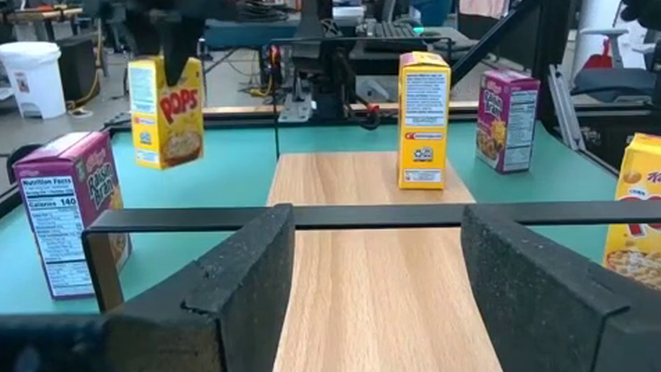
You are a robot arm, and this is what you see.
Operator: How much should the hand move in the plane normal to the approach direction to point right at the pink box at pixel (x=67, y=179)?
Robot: To line the gripper up with the pink box at pixel (x=67, y=179) in its own frame, it should move 214 mm to the left and 83 mm down.
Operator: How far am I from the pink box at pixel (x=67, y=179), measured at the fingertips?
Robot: About 309 mm from the pink box at pixel (x=67, y=179).
